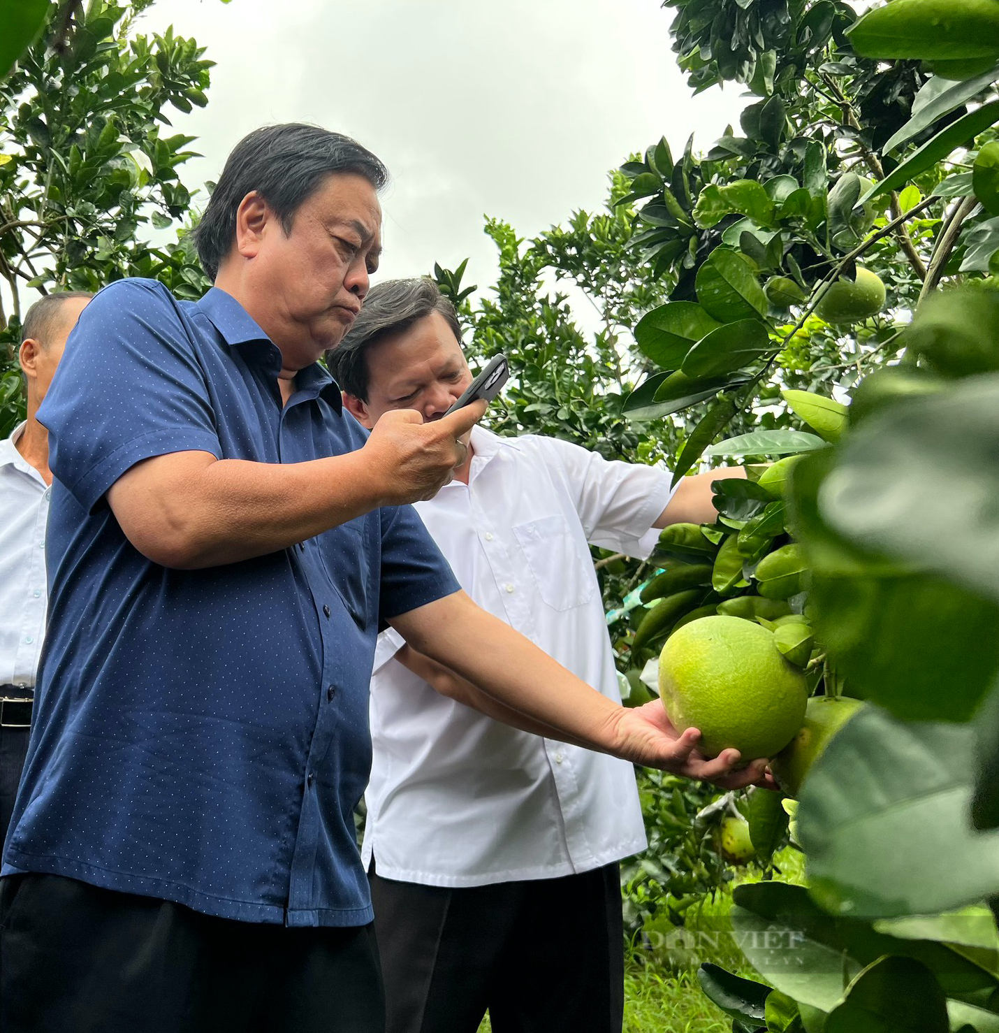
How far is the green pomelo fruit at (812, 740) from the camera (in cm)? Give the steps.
Edge pixels: (850, 697), (781, 789)
Actual size ≈ 8.4 cm
Apparent size = √((850 - 781)² + (789 - 697)²) = 115 px
Focal length ≈ 1100 px
Distance = focal length · actual size / apparent size = 1100 · 8.4 / 115 = 80.3 cm
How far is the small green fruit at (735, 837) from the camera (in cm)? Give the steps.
Edge pixels: (730, 817), (742, 863)
Actual size ≈ 11.7 cm
Apparent size = √((742 - 730)² + (863 - 817)²) = 48 px
Distance = focal length · actual size / apparent size = 1100 · 11.7 / 48 = 268.1 cm
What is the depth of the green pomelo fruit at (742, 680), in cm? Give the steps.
Edge pixels: (659, 689), (807, 689)
Actual size ≈ 11.1 cm
Apparent size = 807 - 659 = 148 px
Distance = focal length · actual size / apparent size = 1100 · 11.1 / 148 = 82.5 cm
